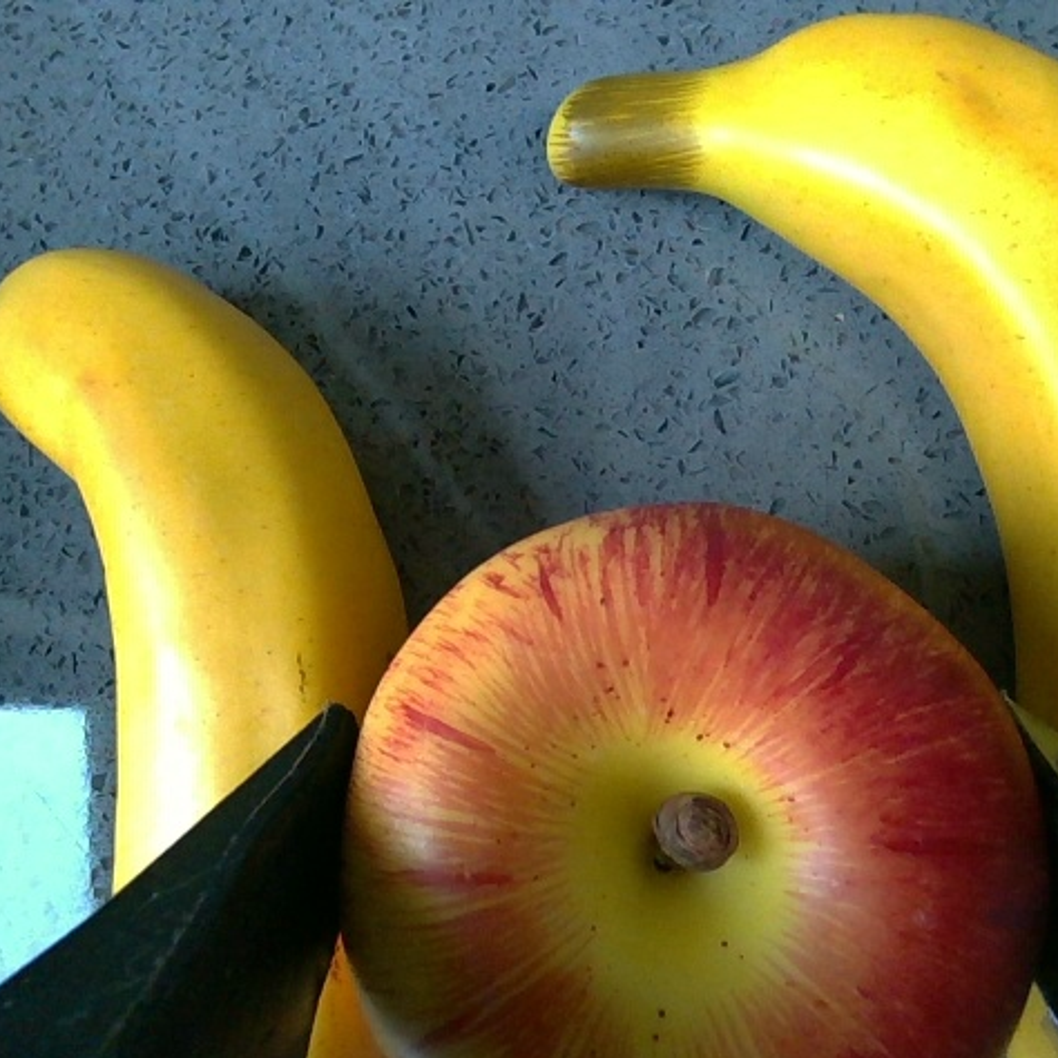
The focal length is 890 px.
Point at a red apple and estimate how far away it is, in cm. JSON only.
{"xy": [632, 659], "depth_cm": 7.6}
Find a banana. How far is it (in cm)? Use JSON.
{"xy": [251, 574], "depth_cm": 10.9}
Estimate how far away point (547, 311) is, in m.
0.157
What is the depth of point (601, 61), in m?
0.167
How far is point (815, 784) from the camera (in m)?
0.073
